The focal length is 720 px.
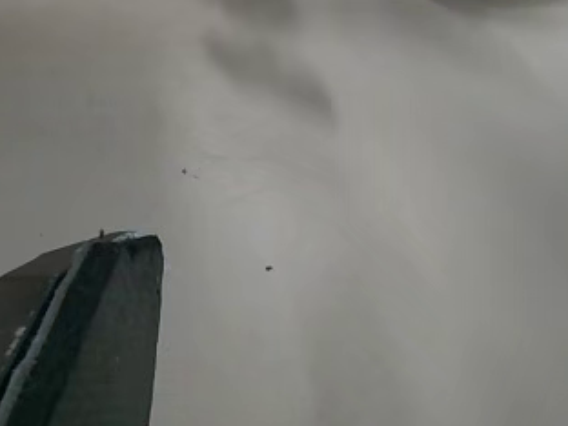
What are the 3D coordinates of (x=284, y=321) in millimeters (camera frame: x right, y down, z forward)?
(0, 26, 175)

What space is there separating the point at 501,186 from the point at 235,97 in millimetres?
97

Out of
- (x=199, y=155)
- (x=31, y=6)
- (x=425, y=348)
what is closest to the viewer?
(x=425, y=348)

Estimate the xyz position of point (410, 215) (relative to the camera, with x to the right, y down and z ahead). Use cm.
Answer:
(3.6, 0.1, 19.9)

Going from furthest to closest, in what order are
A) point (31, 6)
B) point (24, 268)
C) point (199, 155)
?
1. point (31, 6)
2. point (199, 155)
3. point (24, 268)

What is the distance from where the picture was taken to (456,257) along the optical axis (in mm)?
186

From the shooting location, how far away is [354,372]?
0.163 m

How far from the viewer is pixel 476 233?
0.630 feet

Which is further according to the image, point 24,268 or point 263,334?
point 263,334

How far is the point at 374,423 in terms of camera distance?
153mm

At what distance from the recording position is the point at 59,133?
24.1 cm

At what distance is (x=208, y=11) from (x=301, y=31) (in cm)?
4.4

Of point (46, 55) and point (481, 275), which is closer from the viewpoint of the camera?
point (481, 275)

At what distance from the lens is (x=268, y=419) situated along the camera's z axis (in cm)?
15.6

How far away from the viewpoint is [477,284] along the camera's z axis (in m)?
0.179

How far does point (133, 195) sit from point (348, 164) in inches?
2.55

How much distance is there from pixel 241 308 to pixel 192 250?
0.026 m

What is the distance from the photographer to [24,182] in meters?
0.224

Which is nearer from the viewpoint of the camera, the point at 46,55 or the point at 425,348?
the point at 425,348

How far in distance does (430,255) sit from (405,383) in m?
0.040

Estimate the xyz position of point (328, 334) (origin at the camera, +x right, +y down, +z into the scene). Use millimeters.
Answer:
(11, 29, 172)

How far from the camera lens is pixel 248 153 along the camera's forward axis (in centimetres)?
22.6

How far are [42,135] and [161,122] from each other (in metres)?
0.039
